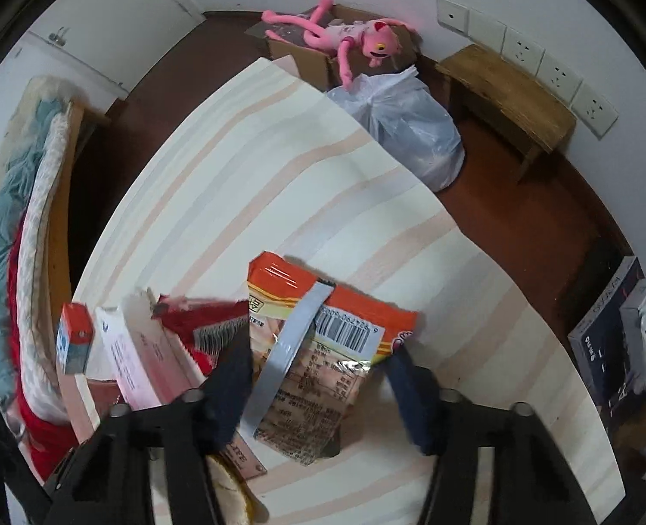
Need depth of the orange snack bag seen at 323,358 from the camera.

103 mm

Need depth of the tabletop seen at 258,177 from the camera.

170 mm

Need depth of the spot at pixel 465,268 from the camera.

132 mm

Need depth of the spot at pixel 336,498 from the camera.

114 mm

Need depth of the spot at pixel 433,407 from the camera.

66 mm

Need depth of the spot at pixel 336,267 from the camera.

140 mm

